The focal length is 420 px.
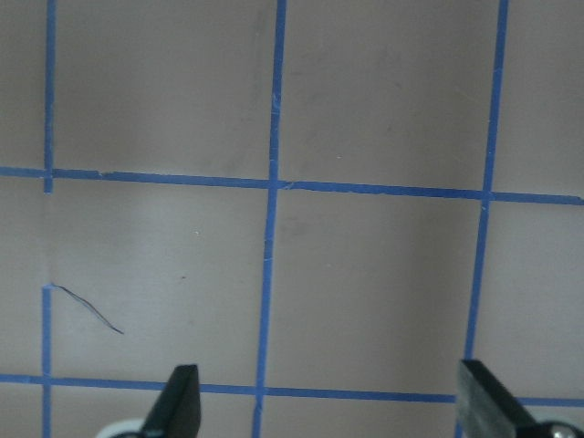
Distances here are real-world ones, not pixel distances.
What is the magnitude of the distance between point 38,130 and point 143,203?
0.136 m

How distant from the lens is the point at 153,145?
18.14 inches

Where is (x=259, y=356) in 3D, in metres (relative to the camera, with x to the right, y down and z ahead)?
(-0.039, 0.158, 0.488)

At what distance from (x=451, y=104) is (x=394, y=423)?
14.62 inches

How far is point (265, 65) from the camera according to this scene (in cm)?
45.3

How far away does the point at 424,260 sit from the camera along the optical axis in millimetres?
479

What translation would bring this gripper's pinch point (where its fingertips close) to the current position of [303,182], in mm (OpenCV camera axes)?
(-1, -97, 307)

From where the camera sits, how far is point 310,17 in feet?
1.473

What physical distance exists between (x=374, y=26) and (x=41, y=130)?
14.74 inches

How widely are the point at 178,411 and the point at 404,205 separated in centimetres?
39.1

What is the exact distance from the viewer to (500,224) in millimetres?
476

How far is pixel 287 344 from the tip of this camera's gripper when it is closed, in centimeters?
33.9

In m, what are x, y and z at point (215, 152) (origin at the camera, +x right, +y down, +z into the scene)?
(-0.085, -0.072, 0.463)

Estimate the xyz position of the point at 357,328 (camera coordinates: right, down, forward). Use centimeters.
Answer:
(7.2, 12.5, 48.6)

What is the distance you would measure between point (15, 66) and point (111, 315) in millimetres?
288

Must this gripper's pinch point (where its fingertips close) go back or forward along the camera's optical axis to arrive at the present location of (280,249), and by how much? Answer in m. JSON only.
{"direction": "forward", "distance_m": 0.315}

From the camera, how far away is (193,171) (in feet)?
1.524

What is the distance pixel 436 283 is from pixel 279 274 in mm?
178

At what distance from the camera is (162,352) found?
0.486 m

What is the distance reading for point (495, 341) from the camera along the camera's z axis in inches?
19.30

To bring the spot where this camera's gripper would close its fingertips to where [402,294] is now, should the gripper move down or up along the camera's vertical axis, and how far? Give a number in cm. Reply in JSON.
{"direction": "down", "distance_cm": 2.8}

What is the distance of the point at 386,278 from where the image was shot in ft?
1.576
